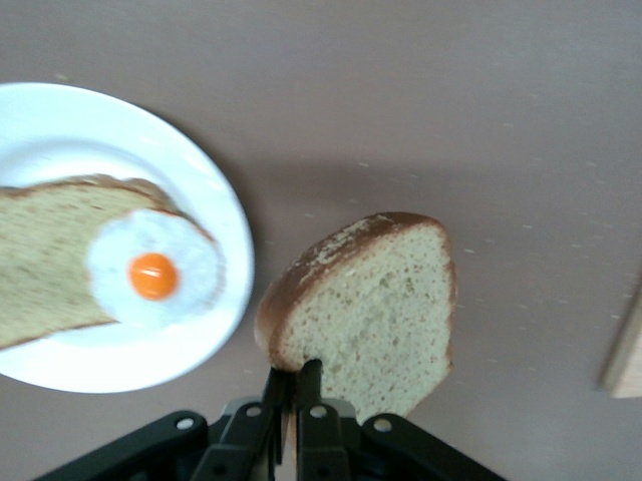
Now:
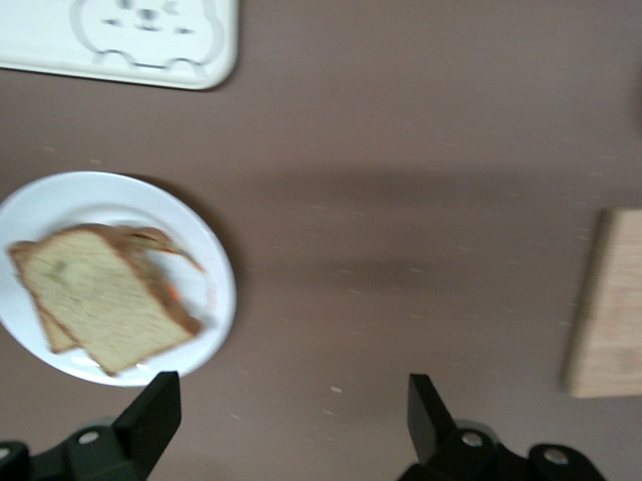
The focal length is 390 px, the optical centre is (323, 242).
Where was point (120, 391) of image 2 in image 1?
[85, 396]
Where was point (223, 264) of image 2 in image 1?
[241, 232]
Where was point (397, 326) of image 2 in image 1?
hidden
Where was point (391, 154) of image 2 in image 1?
[461, 103]
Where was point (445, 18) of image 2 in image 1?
out of view
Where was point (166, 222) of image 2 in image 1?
[164, 174]
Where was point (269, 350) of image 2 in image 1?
hidden
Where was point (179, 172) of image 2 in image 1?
[184, 105]
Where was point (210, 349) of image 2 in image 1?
[214, 344]
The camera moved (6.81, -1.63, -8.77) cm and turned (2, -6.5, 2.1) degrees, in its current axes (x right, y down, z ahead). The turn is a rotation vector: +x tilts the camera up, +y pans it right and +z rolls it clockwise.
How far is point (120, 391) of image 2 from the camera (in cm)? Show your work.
Same point in image 1: (85, 396)
Lens distortion: small
Corrected for the turn = (85, 396) rotated by (-2, 6.5, -2.1) degrees = (145, 410)
Shift in x = 145 - 120 = 25 px
Pixels from centre = 145 - 323 = -178 px
Depth = (focal length * move right - pixels from centre * move ahead) / shift = (390 * 6.81 - (-178) * (-8.77)) / 25 = (2655.9 - 1561.06) / 25 = 1094.84 / 25 = 43.8 cm
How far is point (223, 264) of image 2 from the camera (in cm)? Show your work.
Same point in image 1: (241, 232)
Lens distortion: small
Corrected for the turn = (241, 232) rotated by (-2, 6.5, -2.1) degrees = (286, 248)
Shift in x = 286 - 223 = 63 px
Pixels from centre = 286 - 323 = -37 px
Depth = (focal length * move right - pixels from centre * move ahead) / shift = (390 * 6.81 - (-37) * (-8.77)) / 63 = (2655.9 - 324.49) / 63 = 2331.41 / 63 = 37.0 cm
